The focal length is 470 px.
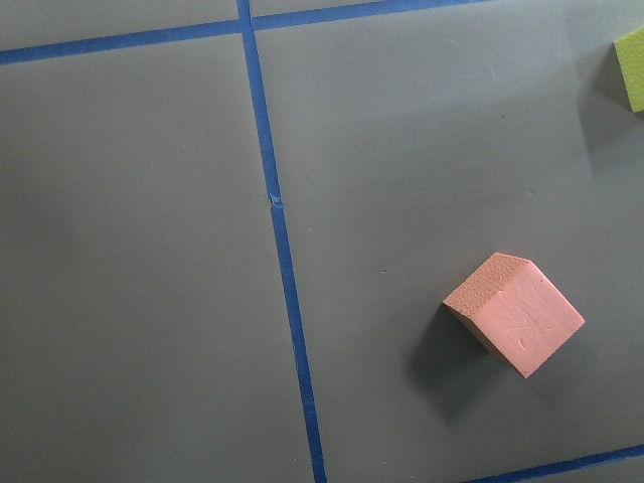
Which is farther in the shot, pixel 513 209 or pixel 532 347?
pixel 513 209

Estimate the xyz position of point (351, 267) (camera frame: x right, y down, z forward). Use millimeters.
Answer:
(23, 18, 370)

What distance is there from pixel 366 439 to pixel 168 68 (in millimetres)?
327

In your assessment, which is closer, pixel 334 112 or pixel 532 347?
pixel 532 347

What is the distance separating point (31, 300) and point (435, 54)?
1.181 feet

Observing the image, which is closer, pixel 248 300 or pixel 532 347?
pixel 532 347

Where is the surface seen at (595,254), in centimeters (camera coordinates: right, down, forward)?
(22.5, 0.8, 38.6)

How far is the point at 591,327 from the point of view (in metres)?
0.39

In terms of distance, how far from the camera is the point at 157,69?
347 mm

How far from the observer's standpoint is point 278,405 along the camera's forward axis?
0.37m

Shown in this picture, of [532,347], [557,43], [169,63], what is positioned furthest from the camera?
[557,43]

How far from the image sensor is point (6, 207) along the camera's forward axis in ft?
1.13

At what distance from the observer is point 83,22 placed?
34.0 centimetres

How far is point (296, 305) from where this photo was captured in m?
0.37

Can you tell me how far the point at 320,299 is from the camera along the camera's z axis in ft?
1.21

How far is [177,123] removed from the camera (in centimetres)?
35.1

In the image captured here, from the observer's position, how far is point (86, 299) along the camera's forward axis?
35.4 centimetres

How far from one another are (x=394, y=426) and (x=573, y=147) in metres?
0.27

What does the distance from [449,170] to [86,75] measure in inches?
11.15

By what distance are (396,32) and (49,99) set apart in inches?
10.39

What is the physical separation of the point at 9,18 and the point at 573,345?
504mm

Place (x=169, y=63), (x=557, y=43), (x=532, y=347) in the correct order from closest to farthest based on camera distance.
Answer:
(x=532, y=347)
(x=169, y=63)
(x=557, y=43)

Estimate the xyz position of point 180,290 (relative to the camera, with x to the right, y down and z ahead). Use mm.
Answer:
(-109, 35, 360)
